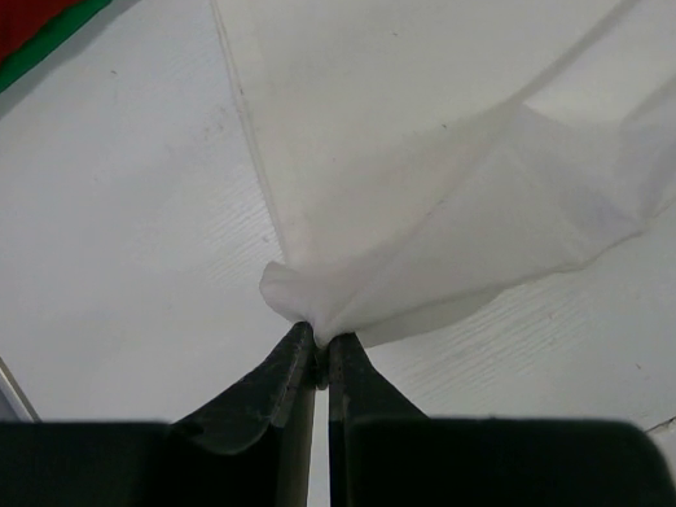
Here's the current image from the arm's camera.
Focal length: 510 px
Query: Is the spot at pixel (517,253) less than 14 centimetres from the camera? Return JSON.
Result: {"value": false}
Query: What's the camera's distance to the spot at pixel (119,403) in cm? Return JSON.
Result: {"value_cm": 36.9}
Query: What is the distance between the camera and the spot at pixel (497,266) in cm? Return JSON.
Result: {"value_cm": 32.5}
Query: Work out whether the spot at pixel (604,458) or the spot at pixel (407,29) is the more distant one. Return JSON.
Result: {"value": "spot at pixel (407,29)"}
Query: what depth is the spot at pixel (266,129) at
I need it in cm. Return JSON.
Result: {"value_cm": 33.9}
